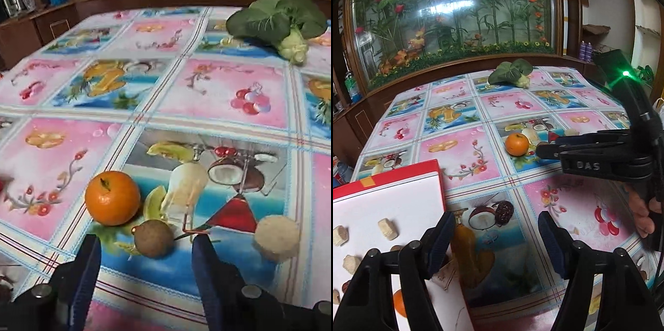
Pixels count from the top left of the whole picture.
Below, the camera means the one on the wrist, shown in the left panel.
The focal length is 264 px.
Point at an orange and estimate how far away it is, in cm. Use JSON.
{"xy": [111, 198], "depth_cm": 15.2}
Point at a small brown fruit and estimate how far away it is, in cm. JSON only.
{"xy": [153, 239], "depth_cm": 13.8}
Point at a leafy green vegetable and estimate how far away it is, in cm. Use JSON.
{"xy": [276, 18], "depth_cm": 26.0}
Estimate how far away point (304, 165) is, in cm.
17.1
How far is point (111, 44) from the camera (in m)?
0.40
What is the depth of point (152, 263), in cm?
14.8
